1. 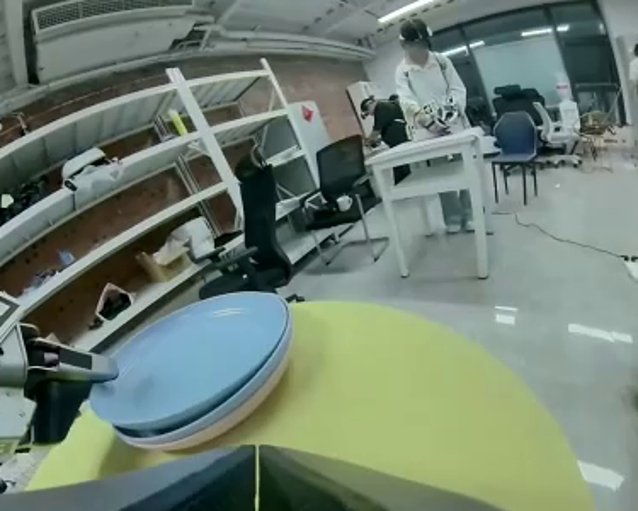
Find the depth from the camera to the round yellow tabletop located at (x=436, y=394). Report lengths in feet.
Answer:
0.6 feet
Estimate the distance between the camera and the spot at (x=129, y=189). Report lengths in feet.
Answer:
6.1 feet
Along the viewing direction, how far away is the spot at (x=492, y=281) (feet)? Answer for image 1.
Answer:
4.7 feet
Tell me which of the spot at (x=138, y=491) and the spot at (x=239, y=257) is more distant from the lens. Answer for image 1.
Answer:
the spot at (x=239, y=257)
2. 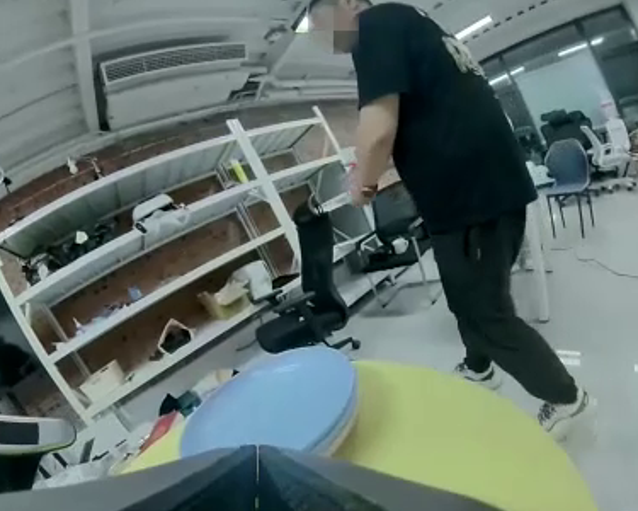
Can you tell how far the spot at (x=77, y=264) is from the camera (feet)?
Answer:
3.7 feet
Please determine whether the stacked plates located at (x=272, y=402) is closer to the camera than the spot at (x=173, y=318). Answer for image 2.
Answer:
yep
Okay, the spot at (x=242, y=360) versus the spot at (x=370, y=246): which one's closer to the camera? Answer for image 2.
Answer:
the spot at (x=242, y=360)
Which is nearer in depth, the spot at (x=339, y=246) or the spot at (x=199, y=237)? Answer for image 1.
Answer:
the spot at (x=199, y=237)
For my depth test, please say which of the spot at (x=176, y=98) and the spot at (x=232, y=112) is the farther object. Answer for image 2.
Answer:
the spot at (x=232, y=112)
